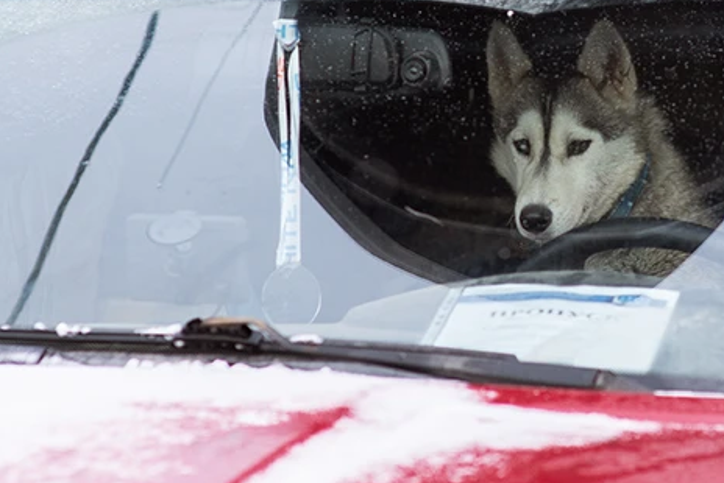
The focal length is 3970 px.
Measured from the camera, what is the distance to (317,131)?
198 inches

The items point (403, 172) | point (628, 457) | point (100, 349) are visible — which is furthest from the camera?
point (403, 172)

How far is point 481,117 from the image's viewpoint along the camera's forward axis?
5074 mm

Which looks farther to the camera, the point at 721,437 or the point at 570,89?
the point at 570,89

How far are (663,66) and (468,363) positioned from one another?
3.38 ft

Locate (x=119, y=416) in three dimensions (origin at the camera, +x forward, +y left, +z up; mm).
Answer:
(3737, 228, -165)

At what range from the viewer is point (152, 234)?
4.79m

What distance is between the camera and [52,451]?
3.57m

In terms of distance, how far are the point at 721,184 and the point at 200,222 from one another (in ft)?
2.17

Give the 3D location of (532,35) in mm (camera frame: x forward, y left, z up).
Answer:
(4989, -215, 260)

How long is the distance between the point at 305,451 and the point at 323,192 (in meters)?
1.36

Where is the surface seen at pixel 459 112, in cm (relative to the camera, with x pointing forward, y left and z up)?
(504, -12, 16)

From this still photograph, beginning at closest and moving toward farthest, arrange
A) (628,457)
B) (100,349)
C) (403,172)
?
1. (628,457)
2. (100,349)
3. (403,172)

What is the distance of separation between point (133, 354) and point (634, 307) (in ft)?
1.80

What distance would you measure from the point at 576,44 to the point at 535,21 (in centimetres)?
6

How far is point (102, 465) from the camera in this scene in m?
3.49

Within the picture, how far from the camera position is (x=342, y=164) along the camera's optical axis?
16.2 ft

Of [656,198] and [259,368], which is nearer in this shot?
[259,368]

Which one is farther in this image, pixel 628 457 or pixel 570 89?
pixel 570 89

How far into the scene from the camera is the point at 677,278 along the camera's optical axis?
437cm

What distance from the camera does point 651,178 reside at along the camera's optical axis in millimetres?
5189

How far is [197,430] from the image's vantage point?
143 inches

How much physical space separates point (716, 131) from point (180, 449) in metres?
1.30
